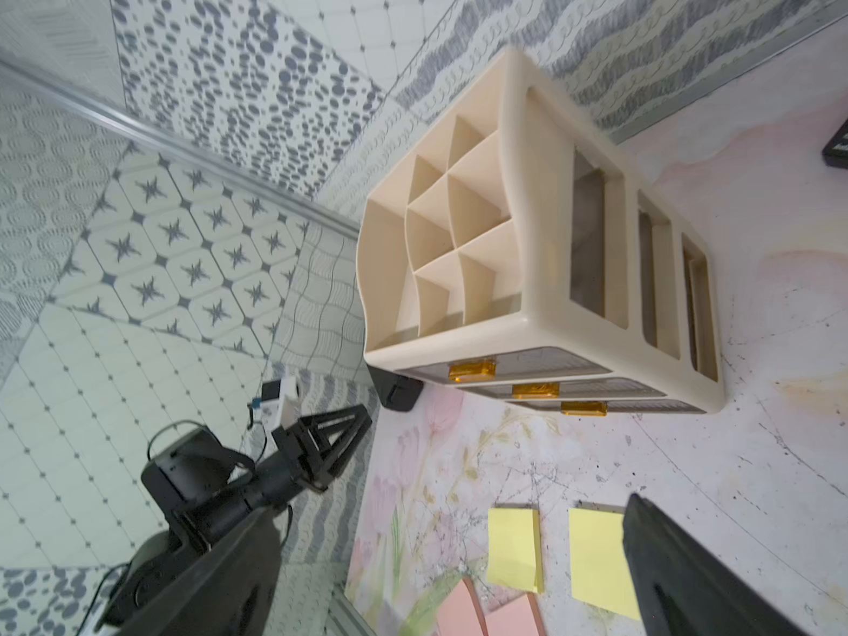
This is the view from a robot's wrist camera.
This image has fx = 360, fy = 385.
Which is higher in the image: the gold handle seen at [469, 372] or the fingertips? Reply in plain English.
In the image, the gold handle seen at [469, 372] appears higher than the fingertips.
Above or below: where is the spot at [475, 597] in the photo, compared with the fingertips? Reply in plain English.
The spot at [475, 597] appears below the fingertips in the photo.
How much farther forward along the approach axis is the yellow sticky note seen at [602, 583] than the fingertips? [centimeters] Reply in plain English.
The approach-axis offset between the TCP and the yellow sticky note seen at [602, 583] is 14.5 centimeters.
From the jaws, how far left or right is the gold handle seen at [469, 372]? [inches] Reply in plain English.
To line the gripper up with the gold handle seen at [469, 372], it needs to move 0.6 inches right.
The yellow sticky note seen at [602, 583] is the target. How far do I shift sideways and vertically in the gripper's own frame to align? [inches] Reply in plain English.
The sideways and vertical offset from the gripper's axis to the yellow sticky note seen at [602, 583] is 5.8 inches right and 11.1 inches down.
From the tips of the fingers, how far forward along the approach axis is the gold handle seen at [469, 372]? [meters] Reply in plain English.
In the gripper's forward direction, the gap from the tips to the gold handle seen at [469, 372] measures 0.164 meters.
